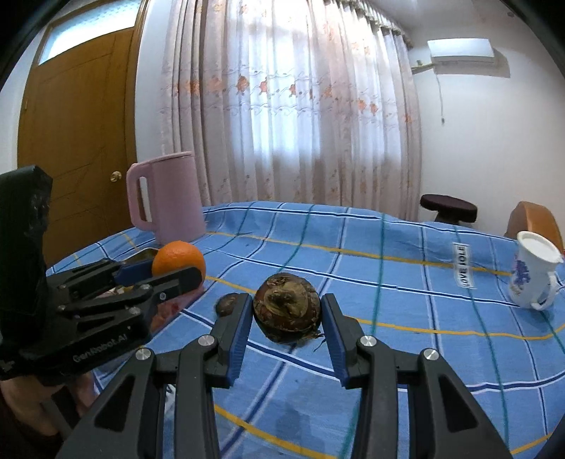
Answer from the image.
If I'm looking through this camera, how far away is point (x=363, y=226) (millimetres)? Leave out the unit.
384
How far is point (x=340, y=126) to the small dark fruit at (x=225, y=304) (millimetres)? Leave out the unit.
1497
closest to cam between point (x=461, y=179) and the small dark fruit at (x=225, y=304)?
small dark fruit at (x=225, y=304)
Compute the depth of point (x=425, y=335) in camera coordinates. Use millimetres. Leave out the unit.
185
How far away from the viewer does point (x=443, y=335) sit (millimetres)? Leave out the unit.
177
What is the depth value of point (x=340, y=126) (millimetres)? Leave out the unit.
1341
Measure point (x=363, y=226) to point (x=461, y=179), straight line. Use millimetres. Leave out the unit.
2242
